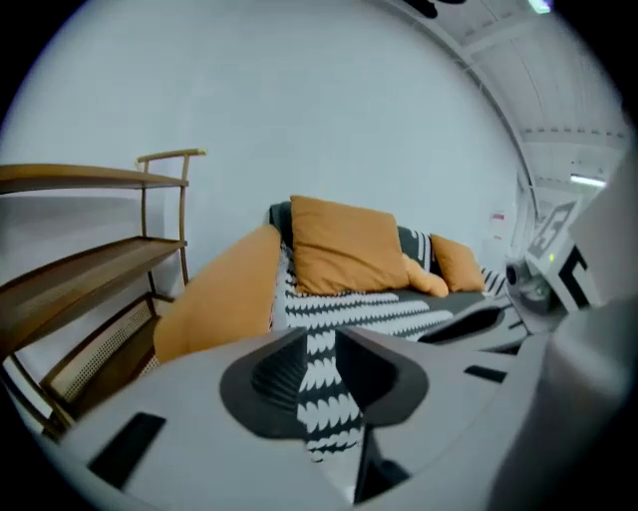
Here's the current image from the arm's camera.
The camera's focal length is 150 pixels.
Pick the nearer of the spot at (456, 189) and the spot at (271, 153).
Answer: The spot at (271, 153)
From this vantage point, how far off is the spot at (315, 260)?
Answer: 0.473 metres
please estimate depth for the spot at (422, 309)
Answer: 0.433 metres
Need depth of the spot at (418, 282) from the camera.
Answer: 0.571 metres
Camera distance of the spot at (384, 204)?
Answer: 0.770 metres
